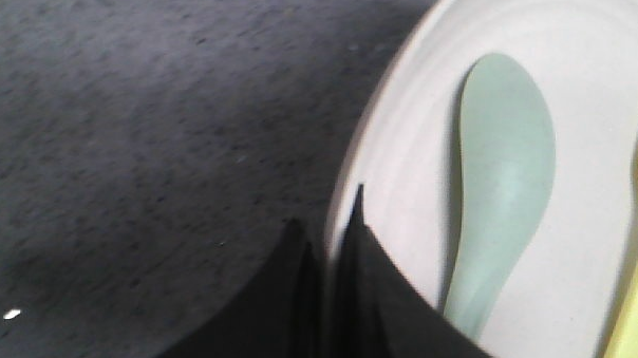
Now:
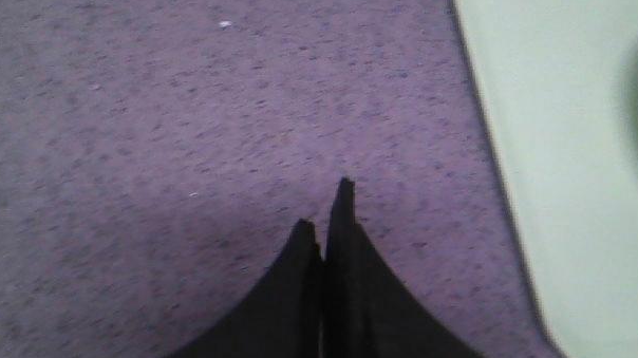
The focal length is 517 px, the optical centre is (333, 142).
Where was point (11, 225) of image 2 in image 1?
out of view
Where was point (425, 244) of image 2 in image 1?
hidden
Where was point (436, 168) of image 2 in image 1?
hidden
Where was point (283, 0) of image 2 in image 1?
out of view
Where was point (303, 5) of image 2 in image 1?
out of view
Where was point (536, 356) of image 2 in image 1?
hidden
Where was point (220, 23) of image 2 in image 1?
out of view
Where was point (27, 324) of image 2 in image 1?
out of view
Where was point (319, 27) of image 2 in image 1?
out of view
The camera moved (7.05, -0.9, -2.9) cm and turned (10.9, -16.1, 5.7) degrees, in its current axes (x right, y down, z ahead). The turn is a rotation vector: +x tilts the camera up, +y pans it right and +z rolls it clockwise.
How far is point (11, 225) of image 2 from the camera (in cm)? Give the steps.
In image 1: out of view, so can't triangulate
Estimated depth: about 25.1 cm
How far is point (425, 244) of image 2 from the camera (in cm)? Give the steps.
In image 1: hidden, so can't triangulate
Estimated depth: about 28.0 cm
